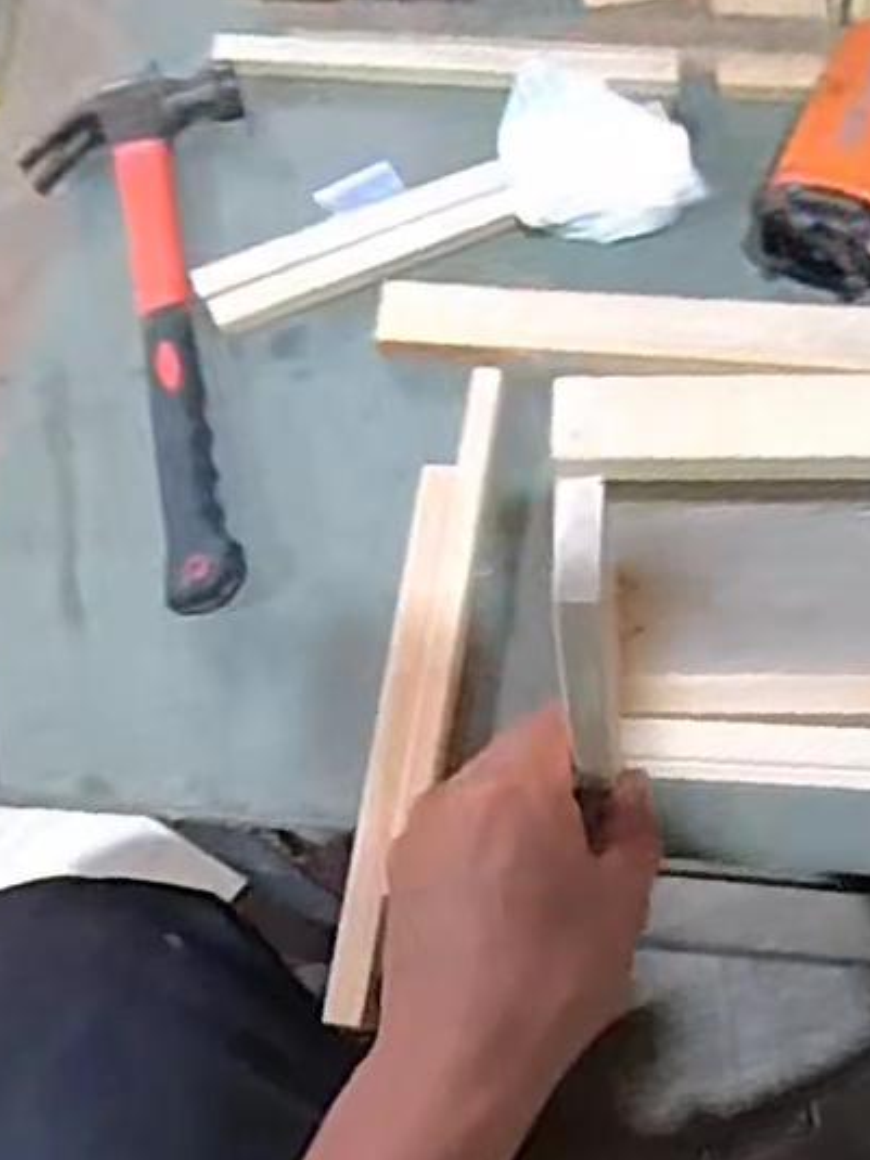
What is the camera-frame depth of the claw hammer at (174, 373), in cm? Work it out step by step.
Edge pixels: (164, 73), (171, 612)
True size parallel to the image plane ≈ 23.7 cm
Size in the image = sqrt((171 - 164)^2 + (612 - 73)^2) = 539 px
Focal length ≈ 1350 px
Distance from the camera = focal length * true size / size in the image = 1350 * 23.7 / 539 = 59.4 cm
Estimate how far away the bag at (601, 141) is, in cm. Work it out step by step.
Edge pixels: (496, 151), (693, 151)
True size parallel to the image plane ≈ 8.8 cm
Size in the image = 693 - 496 = 197 px
Distance from the camera = focal length * true size / size in the image = 1350 * 8.8 / 197 = 60.3 cm
